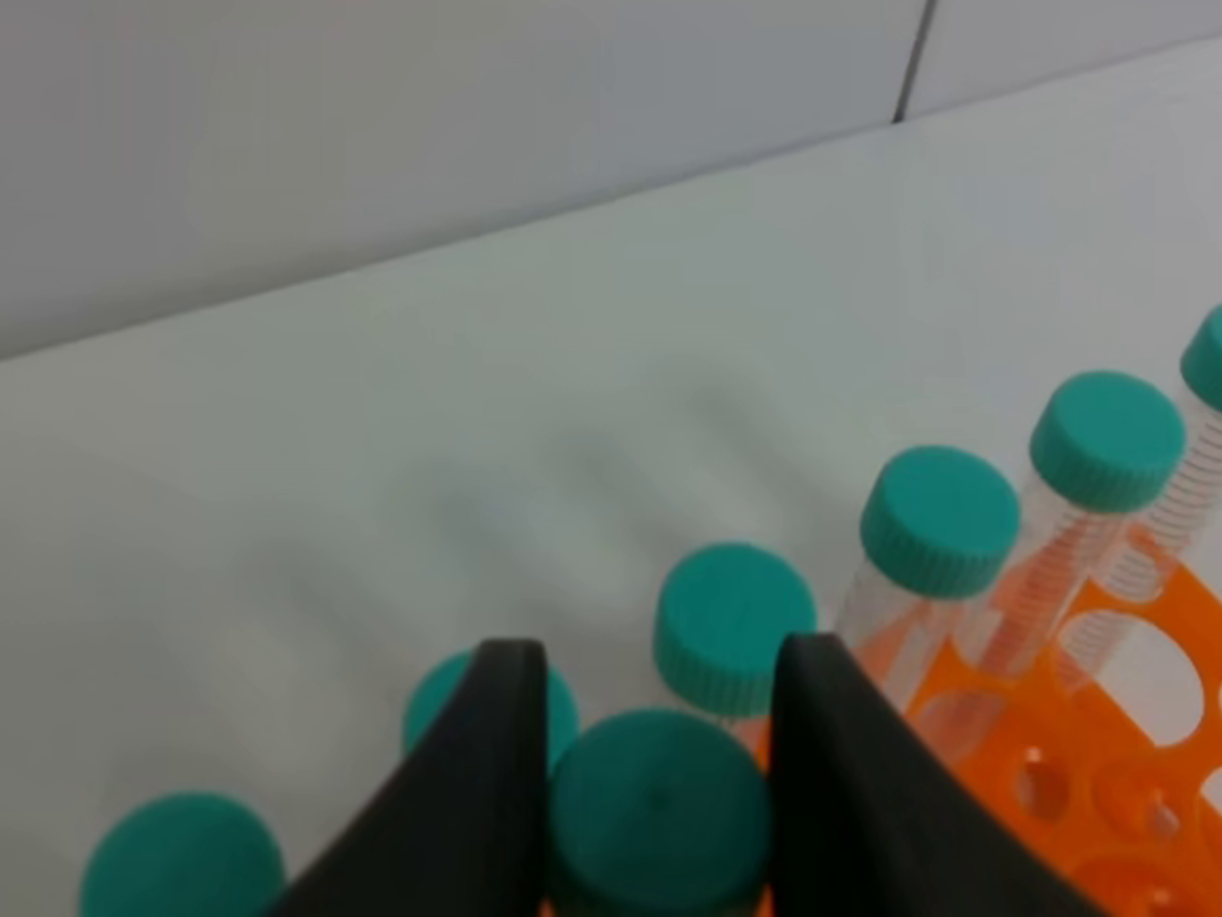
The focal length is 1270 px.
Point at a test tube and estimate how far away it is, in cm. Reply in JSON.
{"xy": [660, 814], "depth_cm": 11.1}
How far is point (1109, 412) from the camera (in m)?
0.211
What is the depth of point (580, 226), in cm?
42.2
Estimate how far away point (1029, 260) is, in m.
0.429
